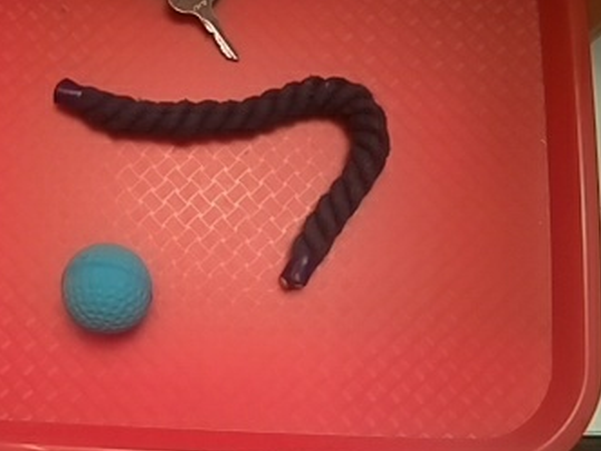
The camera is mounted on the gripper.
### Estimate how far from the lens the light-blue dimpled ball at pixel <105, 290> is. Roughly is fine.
Roughly 26cm.

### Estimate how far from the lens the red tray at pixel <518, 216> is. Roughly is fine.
Roughly 34cm.

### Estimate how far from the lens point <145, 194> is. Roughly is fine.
Roughly 30cm.

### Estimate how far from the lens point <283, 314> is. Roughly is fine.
Roughly 30cm.

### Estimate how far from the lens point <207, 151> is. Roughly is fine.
Roughly 31cm.

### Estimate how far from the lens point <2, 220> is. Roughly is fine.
Roughly 28cm.

